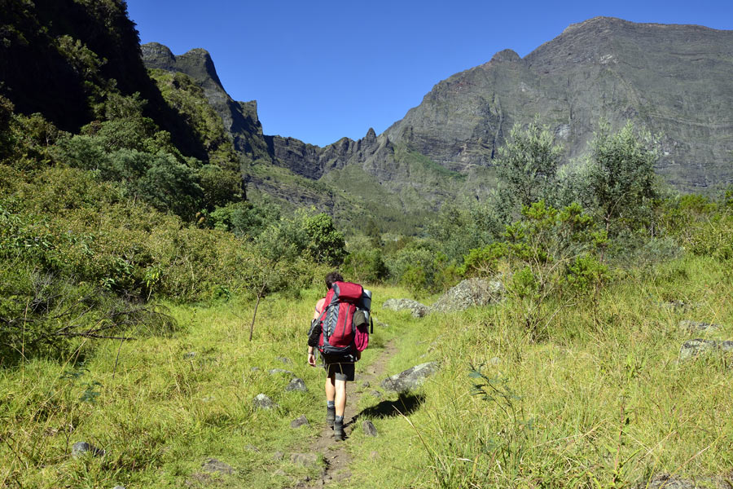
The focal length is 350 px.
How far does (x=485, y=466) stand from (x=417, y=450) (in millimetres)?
1370

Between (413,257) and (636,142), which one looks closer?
(636,142)

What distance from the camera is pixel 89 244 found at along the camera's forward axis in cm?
1104

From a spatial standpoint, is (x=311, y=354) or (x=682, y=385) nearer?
(x=682, y=385)

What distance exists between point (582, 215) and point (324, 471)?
32.3 feet

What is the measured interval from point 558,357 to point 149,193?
114 ft

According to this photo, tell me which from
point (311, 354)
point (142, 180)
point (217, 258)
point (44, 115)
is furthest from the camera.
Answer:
point (44, 115)

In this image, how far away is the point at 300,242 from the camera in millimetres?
31734

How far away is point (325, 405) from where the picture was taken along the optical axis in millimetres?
6059

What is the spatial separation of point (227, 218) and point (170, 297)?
28.0 metres

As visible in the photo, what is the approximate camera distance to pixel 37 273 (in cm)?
746

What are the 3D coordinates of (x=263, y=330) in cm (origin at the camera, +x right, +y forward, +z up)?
(-288, 970, -240)

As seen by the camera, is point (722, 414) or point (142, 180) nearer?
point (722, 414)

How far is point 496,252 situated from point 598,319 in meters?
5.95

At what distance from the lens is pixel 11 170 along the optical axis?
16109 mm

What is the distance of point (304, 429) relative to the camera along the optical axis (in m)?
5.03

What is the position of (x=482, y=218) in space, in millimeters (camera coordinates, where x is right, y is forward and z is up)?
(7085, 21172, 1566)

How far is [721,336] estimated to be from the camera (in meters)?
4.71

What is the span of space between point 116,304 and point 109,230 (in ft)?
22.5

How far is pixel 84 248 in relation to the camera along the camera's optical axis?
33.4 feet

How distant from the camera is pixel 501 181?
66.5ft

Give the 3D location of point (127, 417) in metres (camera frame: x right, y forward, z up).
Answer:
(-2.94, 4.27, -2.13)

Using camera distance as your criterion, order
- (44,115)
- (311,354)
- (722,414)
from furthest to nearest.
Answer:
1. (44,115)
2. (311,354)
3. (722,414)
